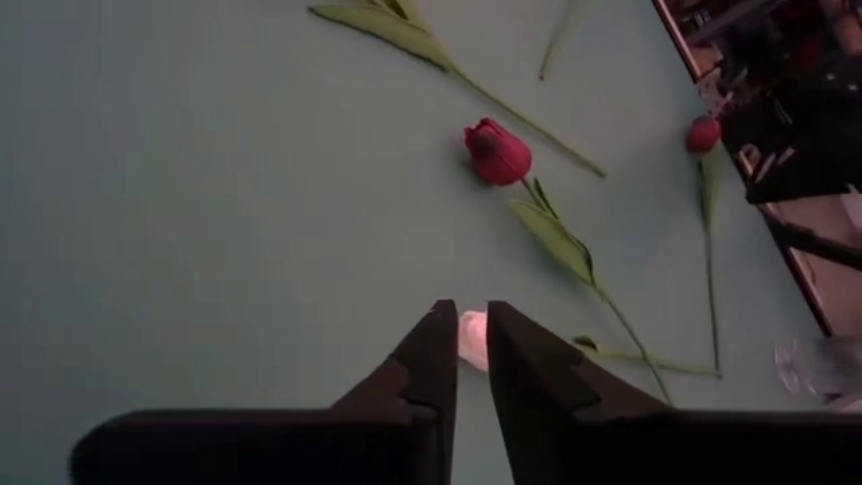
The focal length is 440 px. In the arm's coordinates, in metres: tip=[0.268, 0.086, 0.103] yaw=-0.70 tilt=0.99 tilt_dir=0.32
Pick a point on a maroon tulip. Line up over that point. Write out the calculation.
Maroon tulip: at (497, 152)
Spot straight below the gripper: (303, 375)
Gap right in the picture ~ 0.091 m
Gap up in the picture ~ 0.137 m
Picture right, in the arm's axes = (cos(yaw), sin(yaw)) = (cos(-0.70), sin(-0.70)) = (0.765, -0.644)
Picture up, in the arm's axes = (-sin(yaw), cos(yaw)) = (0.644, 0.765)
Move = gap right * picture right + gap up * picture up = 0.091 * (0.765, -0.644) + 0.137 * (0.644, 0.765) = (0.158, 0.046) m
New position = tip + move = (0.268, 0.086) + (0.158, 0.046) = (0.426, 0.132) m
Length of the move = sqrt(0.158**2 + 0.046**2) = 0.165 m
Lined up before moving (within 0.02 m)? 0.165 >= 0.02, so no
